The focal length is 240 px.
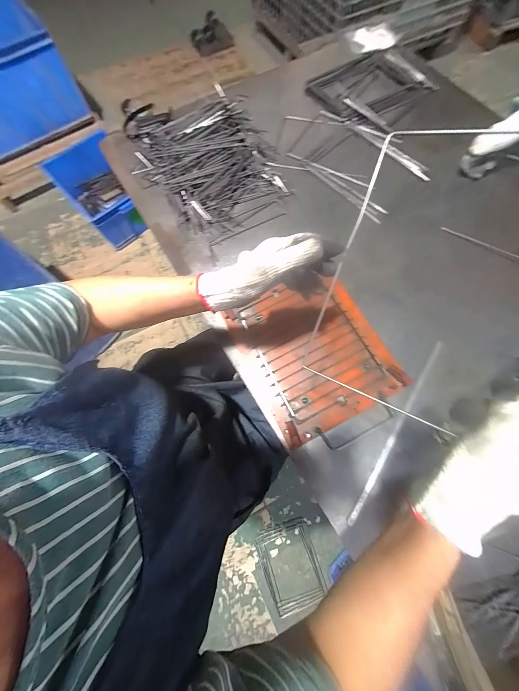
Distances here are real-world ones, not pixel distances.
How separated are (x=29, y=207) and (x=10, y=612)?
2.110 m

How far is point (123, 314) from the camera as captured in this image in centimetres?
31.0

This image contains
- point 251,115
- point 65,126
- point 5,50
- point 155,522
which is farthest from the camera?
point 65,126

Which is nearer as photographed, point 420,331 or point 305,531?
point 420,331

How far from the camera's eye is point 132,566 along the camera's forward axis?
0.170m

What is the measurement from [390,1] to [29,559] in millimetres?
2537

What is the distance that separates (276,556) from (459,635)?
87.0 centimetres

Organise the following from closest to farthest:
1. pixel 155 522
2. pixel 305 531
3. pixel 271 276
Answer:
pixel 155 522
pixel 271 276
pixel 305 531

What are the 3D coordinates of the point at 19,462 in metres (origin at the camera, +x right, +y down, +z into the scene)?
(-0.153, 0.074, 0.153)

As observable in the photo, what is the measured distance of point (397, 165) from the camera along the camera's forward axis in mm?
584

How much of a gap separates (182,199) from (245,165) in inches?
6.77

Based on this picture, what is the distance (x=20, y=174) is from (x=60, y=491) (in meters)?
2.124

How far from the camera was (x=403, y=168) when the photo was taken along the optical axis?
0.583 metres

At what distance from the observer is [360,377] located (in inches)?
17.30

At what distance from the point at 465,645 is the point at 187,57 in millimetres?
2887

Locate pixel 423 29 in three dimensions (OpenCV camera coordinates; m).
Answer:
(1.078, -2.078, 1.586)

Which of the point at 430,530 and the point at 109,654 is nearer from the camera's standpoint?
the point at 109,654

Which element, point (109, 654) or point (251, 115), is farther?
point (251, 115)

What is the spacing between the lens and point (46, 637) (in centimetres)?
12.0

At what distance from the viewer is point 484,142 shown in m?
0.518

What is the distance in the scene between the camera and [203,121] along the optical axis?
1.959 ft

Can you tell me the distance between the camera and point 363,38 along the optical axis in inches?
28.62

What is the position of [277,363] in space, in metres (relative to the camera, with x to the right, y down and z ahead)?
(0.034, 0.035, 0.455)
